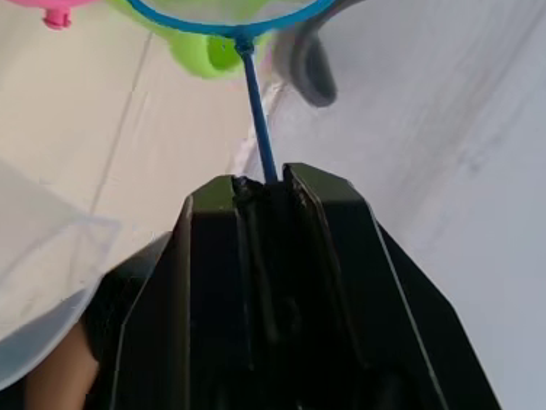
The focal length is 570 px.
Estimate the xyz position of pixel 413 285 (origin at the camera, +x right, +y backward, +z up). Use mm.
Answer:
(16, -67, -9)

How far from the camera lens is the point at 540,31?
0.667 m

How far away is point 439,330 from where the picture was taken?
6.5 centimetres

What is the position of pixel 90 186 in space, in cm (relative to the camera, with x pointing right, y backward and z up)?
(-16.3, -49.8, 1.6)

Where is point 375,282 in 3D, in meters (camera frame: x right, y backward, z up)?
(0.011, -0.066, -0.009)

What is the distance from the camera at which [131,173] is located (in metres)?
0.547

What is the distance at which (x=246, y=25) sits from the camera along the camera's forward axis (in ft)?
0.609

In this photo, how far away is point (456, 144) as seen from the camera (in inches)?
29.05

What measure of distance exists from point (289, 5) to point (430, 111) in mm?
588

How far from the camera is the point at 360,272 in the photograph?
0.217 feet

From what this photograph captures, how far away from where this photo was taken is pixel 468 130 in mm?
728

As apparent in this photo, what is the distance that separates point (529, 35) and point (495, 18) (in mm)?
43

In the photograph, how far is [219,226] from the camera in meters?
0.071

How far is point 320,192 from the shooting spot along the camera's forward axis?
0.077 meters
